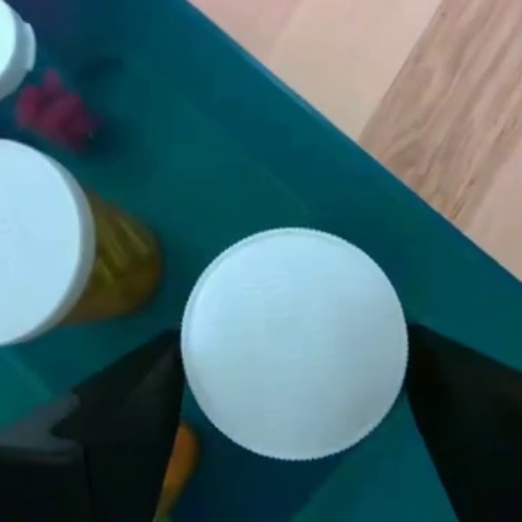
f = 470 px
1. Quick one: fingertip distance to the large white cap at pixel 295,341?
Roughly 2.6 cm.
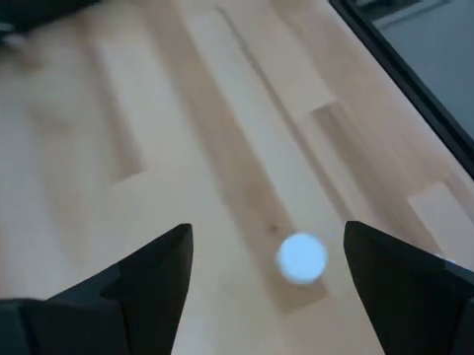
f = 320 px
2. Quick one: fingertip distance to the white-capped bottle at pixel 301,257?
Roughly 7.9 cm.
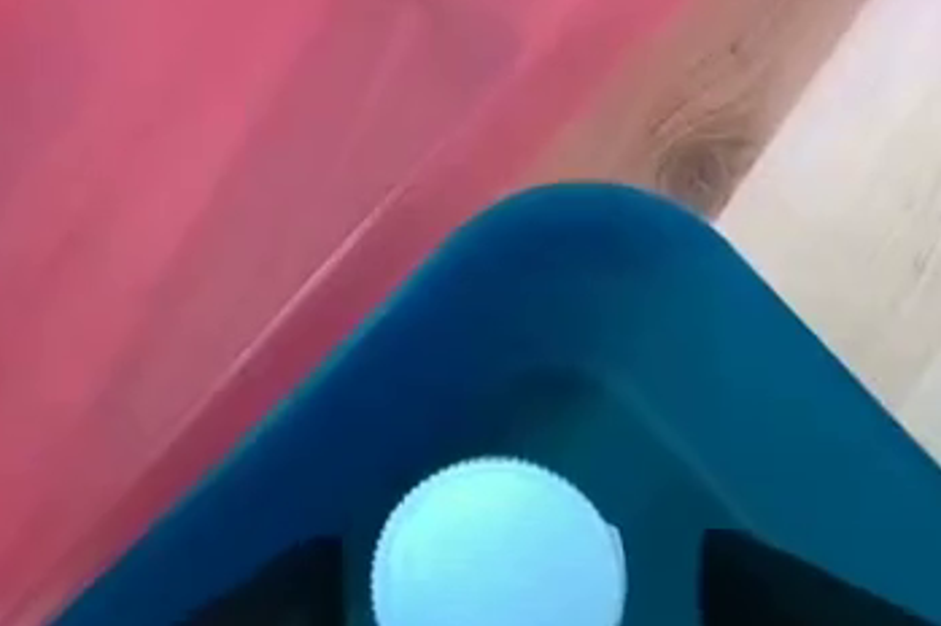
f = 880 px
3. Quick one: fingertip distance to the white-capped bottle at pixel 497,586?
Roughly 2.3 cm.
